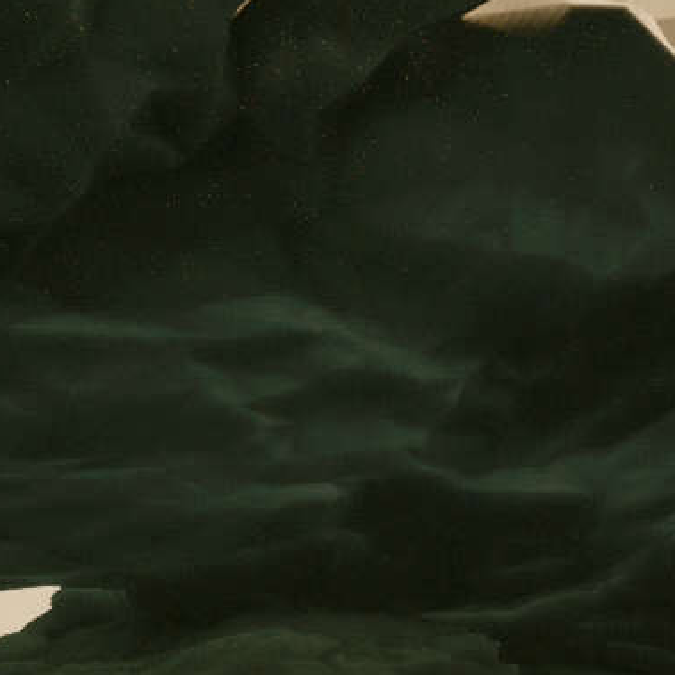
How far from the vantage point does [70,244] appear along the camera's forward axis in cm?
392

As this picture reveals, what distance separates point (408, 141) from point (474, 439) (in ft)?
15.9

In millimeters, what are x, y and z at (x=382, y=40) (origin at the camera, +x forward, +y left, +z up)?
(3920, -270, 2000)

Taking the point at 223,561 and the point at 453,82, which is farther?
the point at 223,561

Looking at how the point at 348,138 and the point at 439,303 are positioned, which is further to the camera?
the point at 439,303

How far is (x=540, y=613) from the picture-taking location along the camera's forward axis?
14100 mm

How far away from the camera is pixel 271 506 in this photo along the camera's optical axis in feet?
34.3

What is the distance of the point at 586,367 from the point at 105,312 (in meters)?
5.33

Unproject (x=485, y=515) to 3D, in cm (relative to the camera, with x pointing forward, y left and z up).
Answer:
(1000, -237, -297)

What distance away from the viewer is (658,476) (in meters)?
9.62

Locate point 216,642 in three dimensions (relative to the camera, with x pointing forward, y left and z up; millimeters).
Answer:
(7514, 1664, -4102)

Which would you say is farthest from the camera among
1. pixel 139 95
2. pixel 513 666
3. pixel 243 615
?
pixel 243 615

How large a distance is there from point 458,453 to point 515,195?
4339mm

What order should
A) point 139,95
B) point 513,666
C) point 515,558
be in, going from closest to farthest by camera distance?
point 139,95 < point 513,666 < point 515,558

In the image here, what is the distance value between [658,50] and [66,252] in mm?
4892

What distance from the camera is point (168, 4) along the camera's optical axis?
3527 mm

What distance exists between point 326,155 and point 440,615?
12271 millimetres

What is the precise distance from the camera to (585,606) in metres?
13.1

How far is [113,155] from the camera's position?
4.12m

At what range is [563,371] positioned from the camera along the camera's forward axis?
7.05m

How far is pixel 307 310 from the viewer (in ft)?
17.8

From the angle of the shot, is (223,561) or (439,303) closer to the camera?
(439,303)

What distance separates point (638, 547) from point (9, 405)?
1110 centimetres
